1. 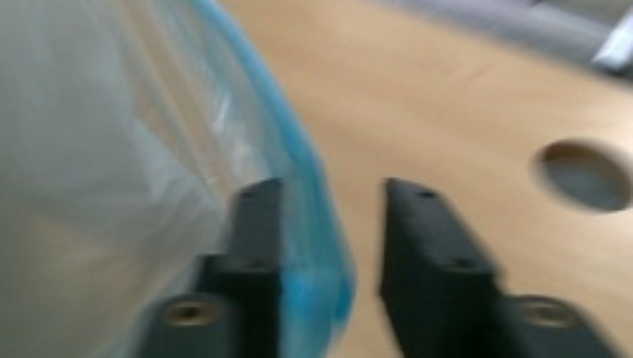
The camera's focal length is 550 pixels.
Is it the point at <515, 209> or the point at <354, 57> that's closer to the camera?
The point at <515, 209>

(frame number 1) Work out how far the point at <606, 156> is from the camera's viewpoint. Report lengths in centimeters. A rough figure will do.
29 cm

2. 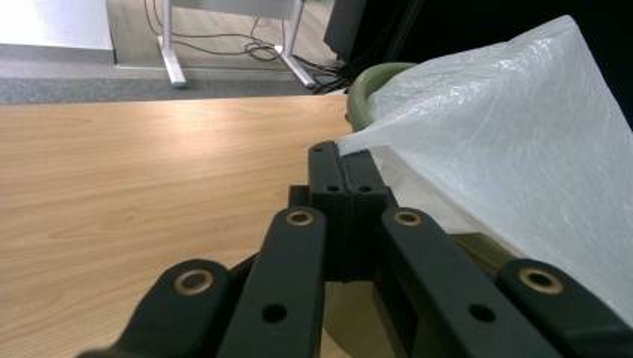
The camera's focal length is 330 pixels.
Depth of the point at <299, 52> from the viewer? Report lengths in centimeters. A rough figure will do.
226 cm

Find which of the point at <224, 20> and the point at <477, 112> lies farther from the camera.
The point at <224, 20>

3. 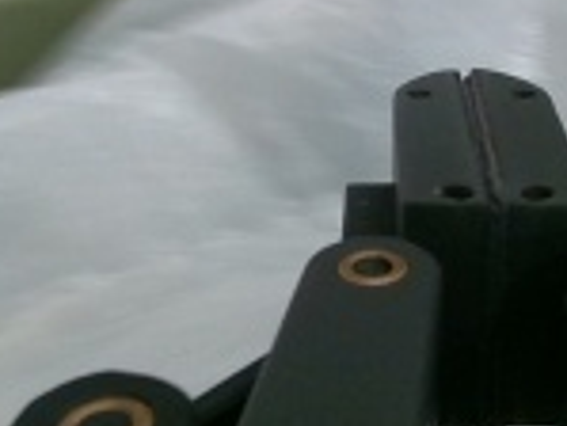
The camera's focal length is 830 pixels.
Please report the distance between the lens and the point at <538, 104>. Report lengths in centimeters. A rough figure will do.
11 cm

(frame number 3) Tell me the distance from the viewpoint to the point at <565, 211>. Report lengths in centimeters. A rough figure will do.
8 cm

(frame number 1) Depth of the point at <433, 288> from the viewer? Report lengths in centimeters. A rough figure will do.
8 cm

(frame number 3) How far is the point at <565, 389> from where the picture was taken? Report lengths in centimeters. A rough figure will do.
8 cm

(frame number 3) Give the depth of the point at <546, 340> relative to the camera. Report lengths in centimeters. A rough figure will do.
9 cm

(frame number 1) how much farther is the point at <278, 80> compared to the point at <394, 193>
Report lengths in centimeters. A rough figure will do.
22 cm

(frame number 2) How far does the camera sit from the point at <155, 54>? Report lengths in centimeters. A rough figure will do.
170 cm

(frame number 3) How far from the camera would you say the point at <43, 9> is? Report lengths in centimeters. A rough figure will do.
21 cm

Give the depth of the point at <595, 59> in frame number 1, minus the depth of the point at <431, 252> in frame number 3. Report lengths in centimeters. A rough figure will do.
130 cm

